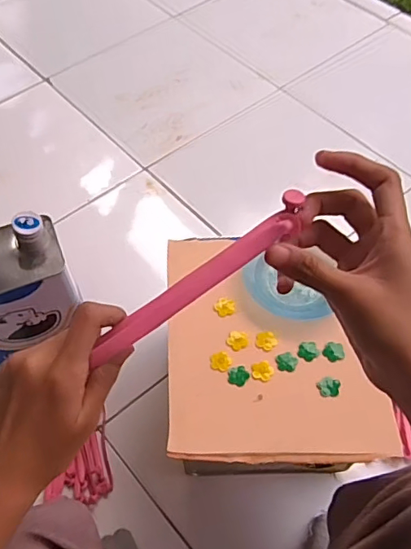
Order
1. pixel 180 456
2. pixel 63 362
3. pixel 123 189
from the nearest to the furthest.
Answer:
pixel 63 362 < pixel 180 456 < pixel 123 189

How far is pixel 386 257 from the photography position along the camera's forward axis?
0.892 ft

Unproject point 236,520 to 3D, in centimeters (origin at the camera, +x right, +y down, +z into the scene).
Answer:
(4.5, 36.3, 70.2)

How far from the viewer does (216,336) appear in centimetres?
57.2

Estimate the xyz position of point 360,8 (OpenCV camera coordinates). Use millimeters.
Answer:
(390, -667, 1367)

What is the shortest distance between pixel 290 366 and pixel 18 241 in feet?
1.276

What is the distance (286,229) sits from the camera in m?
0.279

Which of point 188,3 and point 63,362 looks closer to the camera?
point 63,362

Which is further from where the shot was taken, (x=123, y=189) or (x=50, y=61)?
(x=50, y=61)

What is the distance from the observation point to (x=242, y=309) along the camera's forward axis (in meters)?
0.592

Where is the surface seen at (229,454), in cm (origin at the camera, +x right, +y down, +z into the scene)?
(2.4, 18.4, 49.3)

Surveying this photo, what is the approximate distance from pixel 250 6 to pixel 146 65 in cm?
42.2

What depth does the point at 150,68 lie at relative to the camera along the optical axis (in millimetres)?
1236

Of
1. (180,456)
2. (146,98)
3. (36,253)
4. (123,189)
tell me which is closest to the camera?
(180,456)

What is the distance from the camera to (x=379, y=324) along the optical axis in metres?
0.260

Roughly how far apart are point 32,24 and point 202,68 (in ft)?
2.003

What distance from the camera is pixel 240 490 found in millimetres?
719

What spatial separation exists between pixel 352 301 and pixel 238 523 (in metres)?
0.558

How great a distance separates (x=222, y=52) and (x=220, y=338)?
0.889 metres

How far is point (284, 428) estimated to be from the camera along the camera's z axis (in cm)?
51.1

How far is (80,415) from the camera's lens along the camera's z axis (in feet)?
0.911

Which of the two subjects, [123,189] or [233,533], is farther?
[123,189]

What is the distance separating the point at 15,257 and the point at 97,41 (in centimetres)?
105.3
